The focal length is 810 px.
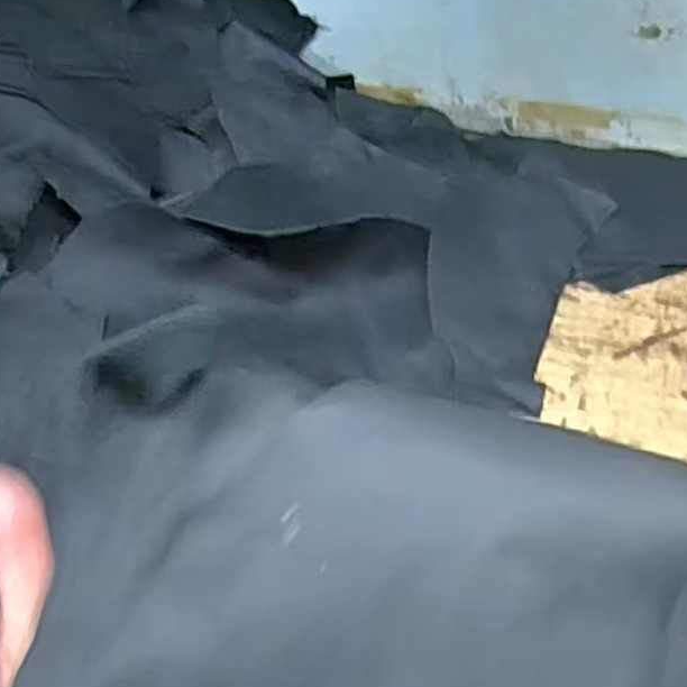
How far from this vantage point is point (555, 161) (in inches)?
24.99

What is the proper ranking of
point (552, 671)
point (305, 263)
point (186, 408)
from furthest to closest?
1. point (305, 263)
2. point (186, 408)
3. point (552, 671)

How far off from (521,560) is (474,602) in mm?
15

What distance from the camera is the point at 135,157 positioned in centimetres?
61.9

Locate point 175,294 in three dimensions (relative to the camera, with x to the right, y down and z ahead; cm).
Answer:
(-10.9, -3.4, 52.5)

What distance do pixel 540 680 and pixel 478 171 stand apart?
1.598 feet

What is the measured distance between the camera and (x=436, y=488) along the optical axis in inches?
8.30

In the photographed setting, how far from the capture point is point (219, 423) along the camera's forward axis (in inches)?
8.77

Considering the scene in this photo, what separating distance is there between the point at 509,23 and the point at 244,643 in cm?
57.7

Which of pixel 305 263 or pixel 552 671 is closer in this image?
pixel 552 671

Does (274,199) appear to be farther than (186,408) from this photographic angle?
Yes

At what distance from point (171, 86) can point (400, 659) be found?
0.554 m

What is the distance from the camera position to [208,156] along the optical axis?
65.2 centimetres

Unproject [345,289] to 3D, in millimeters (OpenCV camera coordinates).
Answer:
(1, -41, 568)

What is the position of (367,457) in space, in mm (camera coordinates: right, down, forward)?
(6, 28, 219)

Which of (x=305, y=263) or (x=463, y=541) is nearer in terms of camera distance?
(x=463, y=541)

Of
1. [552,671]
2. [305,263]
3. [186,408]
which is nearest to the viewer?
[552,671]

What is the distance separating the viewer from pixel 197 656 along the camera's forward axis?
8.01 inches

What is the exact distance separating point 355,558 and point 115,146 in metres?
0.487

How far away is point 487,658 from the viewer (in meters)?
0.196

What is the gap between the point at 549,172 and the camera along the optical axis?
628 mm

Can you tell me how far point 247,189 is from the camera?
60.7cm

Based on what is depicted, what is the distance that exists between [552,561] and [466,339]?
36.2 centimetres
